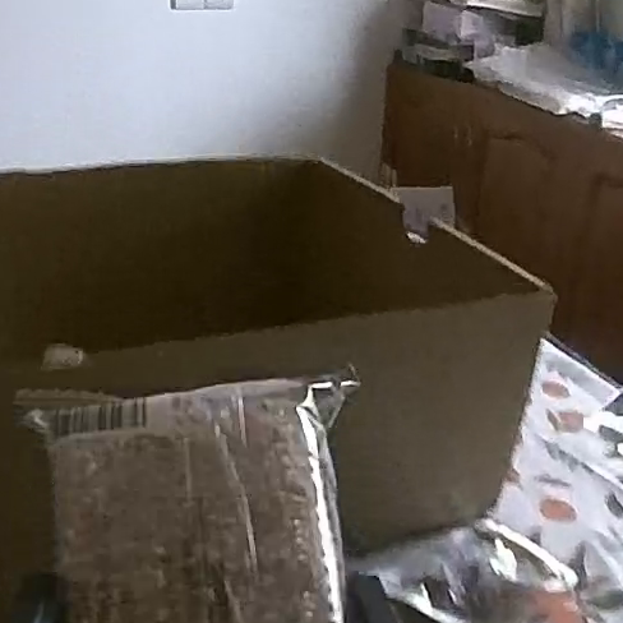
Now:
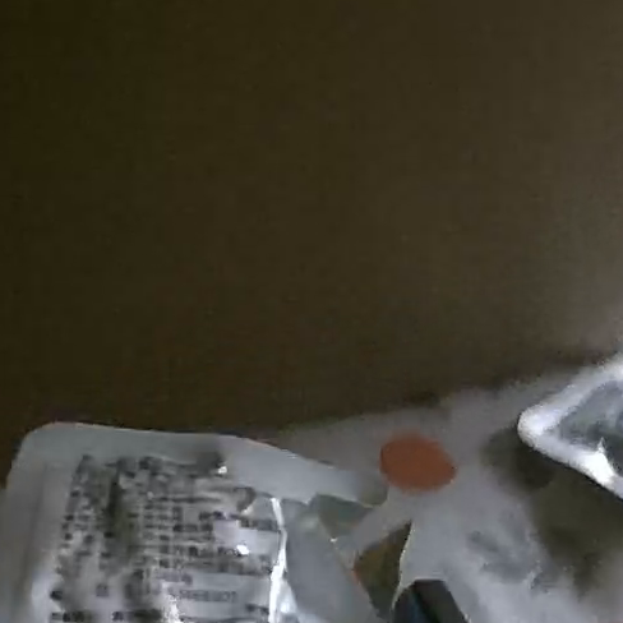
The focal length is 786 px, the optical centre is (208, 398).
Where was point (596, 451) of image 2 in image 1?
[421, 592]
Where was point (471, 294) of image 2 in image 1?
hidden
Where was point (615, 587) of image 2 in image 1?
out of view
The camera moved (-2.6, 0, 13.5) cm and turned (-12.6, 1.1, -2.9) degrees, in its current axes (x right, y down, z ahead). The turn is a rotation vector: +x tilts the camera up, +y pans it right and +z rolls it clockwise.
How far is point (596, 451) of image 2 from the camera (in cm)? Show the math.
In image 1: (421, 592)
Lens distortion: too large to triangulate
Estimated depth: about 20.0 cm
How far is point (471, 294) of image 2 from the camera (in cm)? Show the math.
In image 1: hidden, so can't triangulate
Estimated depth: about 19.5 cm
